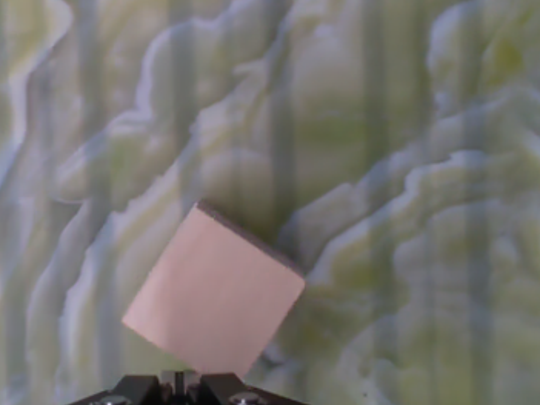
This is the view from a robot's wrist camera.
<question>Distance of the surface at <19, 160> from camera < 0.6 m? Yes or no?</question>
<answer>yes</answer>
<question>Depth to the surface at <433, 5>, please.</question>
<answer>0.297 m</answer>
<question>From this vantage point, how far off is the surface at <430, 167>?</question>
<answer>0.303 m</answer>
